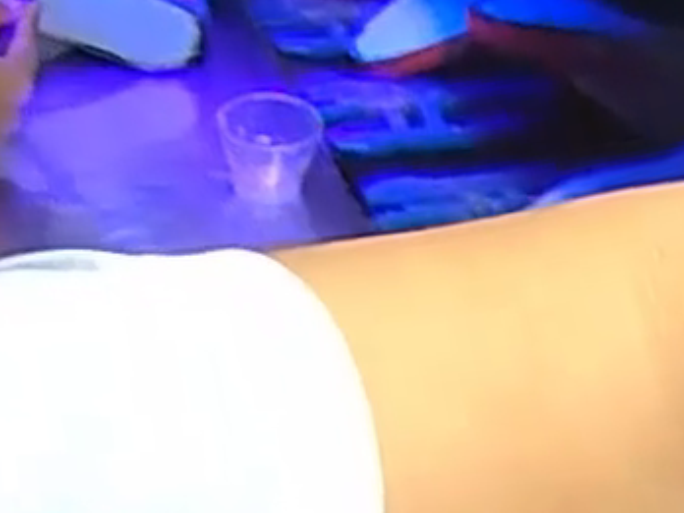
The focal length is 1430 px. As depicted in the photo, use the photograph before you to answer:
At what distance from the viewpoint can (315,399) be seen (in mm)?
202

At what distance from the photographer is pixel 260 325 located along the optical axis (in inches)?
8.23

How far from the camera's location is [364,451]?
20.0cm

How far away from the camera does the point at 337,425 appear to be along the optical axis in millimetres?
201

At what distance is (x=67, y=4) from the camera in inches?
36.70

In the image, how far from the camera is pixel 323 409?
201mm

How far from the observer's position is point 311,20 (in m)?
1.144

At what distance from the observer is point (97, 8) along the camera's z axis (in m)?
0.945

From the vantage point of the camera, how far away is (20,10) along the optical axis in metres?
0.898
